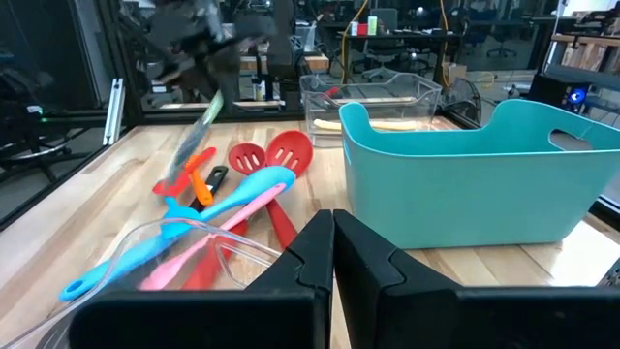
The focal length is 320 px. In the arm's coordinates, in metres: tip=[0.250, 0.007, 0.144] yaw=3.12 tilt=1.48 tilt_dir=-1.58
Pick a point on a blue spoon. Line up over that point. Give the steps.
Blue spoon: pixel (274, 174)
Where the gripper would land: below the image
Error right in the image ≈ -0.061 m
Error up in the image ≈ 0.275 m
Image right, in the arm's axes = (cos(yaw), sin(yaw)) = (cos(3.12), sin(3.12)) = (-1.000, 0.022)
Image up, in the arm's axes = (-sin(yaw), cos(yaw)) = (-0.022, -1.000)
Move = error right × image right + error up × image up = -0.061 × (-1.000, 0.022) + 0.275 × (-0.022, -1.000) = (0.055, -0.276) m
Target = tip + move = (0.250, 0.007) + (0.055, -0.276) = (0.305, -0.269) m
Distance to move = √(0.055² + (-0.276)²) = 0.281 m
Lined up to begin with (within 0.02 m)? 0.281 ≥ 0.02, so no
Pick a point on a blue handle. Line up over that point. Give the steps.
Blue handle: pixel (145, 251)
Where the gripper would land: below the image
Error right in the image ≈ -0.182 m
Error up in the image ≈ 0.160 m
Image right, in the arm's axes = (cos(yaw), sin(yaw)) = (cos(3.12), sin(3.12)) = (-1.000, 0.022)
Image up, in the arm's axes = (-sin(yaw), cos(yaw)) = (-0.022, -1.000)
Move = error right × image right + error up × image up = -0.182 × (-1.000, 0.022) + 0.160 × (-0.022, -1.000) = (0.178, -0.164) m
Target = tip + move = (0.250, 0.007) + (0.178, -0.164) = (0.428, -0.157) m
Distance to move = √(0.178² + (-0.164)²) = 0.242 m
Lined up to begin with (within 0.02 m)? 0.242 ≥ 0.02, so no
